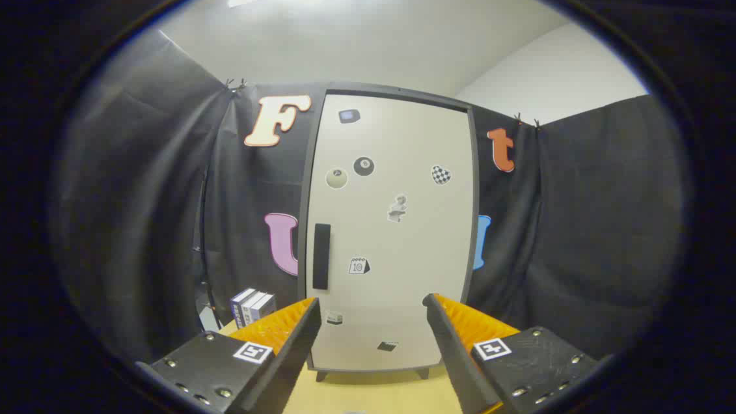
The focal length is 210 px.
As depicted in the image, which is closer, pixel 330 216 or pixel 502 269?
pixel 330 216

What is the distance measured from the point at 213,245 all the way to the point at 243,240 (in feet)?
0.563

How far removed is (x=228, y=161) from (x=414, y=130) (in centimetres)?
85.3

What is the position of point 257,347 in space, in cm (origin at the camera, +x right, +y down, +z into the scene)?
(-5.1, 7.1, 6.6)

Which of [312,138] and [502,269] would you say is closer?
[312,138]

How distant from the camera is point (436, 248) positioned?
1.365 ft

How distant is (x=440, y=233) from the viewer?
41.8 centimetres

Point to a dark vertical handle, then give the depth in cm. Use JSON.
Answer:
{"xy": [322, 256], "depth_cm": 39.0}

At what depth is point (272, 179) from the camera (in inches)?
33.05

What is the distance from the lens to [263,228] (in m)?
0.822

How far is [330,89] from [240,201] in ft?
2.227

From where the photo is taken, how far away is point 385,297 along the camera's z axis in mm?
407

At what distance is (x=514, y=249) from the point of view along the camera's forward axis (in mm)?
917

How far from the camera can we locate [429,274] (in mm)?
413

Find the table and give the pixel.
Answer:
[378, 396]

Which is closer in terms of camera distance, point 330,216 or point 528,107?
point 330,216

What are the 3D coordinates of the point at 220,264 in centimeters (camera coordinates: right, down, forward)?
(-68.4, 29.4, 78.1)

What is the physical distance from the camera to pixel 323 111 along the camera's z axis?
1.362 ft

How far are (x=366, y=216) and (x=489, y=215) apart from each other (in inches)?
32.65
